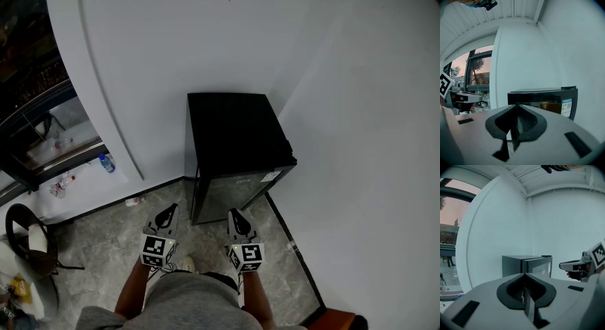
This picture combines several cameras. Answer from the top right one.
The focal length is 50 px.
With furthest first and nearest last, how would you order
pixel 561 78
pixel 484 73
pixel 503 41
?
1. pixel 484 73
2. pixel 503 41
3. pixel 561 78

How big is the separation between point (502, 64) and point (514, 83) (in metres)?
0.330

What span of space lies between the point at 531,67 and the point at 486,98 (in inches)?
42.33

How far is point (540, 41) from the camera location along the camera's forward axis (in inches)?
29.55

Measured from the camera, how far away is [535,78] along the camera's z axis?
67.9 cm

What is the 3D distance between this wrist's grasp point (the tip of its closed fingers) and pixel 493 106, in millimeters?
679

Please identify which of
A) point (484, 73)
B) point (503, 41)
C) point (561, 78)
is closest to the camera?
point (561, 78)

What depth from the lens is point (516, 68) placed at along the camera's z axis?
0.667 meters

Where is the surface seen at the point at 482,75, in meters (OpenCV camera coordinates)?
(-0.876, -0.145, 0.879)

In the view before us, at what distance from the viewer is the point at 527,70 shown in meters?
0.678

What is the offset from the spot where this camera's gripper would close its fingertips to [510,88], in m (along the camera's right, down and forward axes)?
(-0.140, 0.030, 0.529)

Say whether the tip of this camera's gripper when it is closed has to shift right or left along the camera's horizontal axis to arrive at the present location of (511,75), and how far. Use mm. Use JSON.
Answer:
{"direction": "left", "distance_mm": 132}

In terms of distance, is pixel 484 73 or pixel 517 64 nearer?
pixel 517 64

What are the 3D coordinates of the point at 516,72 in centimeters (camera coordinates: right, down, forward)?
(-8.6, -13.7, 66.1)

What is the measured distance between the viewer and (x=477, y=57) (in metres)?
0.852

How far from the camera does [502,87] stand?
62.8 cm

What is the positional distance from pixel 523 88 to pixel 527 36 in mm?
972

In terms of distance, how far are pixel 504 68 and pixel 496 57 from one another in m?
0.232

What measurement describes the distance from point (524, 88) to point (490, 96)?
1.591 ft

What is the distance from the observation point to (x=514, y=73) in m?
0.658

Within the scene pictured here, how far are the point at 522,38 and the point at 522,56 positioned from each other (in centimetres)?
42.0

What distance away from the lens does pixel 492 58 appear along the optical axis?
632mm

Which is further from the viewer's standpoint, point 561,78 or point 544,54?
point 544,54

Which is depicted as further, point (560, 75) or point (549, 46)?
point (549, 46)

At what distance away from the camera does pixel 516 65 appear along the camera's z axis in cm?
67.0

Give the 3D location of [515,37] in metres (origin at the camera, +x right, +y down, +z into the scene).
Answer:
(-0.108, -0.844, 0.714)

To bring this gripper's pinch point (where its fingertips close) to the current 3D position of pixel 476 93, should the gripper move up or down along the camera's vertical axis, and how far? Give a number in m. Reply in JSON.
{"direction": "down", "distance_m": 0.212}
